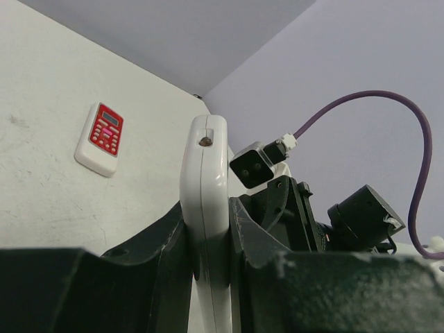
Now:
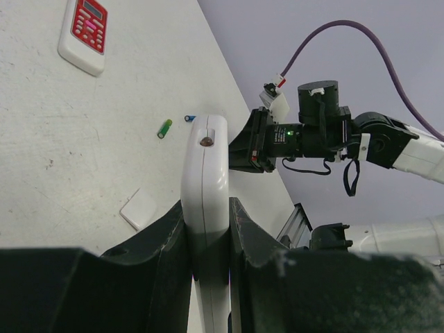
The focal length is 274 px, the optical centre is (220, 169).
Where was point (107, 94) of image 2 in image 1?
[118, 194]
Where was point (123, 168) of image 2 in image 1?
hidden
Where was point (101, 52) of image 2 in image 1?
[115, 154]
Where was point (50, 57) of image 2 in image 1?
[67, 163]
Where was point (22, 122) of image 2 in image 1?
[29, 228]
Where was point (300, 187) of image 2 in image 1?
hidden
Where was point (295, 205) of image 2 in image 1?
hidden
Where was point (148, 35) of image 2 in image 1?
[160, 135]
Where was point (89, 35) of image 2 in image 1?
[104, 141]
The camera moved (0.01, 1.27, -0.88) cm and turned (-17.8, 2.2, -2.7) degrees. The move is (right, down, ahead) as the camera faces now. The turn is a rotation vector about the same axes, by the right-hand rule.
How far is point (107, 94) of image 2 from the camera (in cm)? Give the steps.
Match in image 1: (118, 194)
Lens distortion: small
Corrected for the turn = (118, 194) rotated by (17.8, -2.2, 2.7) degrees = (104, 102)
Parallax in y = 102 - 94 = 8 px, too small to triangulate
Depth ≈ 35.7 cm
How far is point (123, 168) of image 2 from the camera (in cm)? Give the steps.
Match in image 1: hidden, so can't triangulate
Depth ≈ 33.0 cm
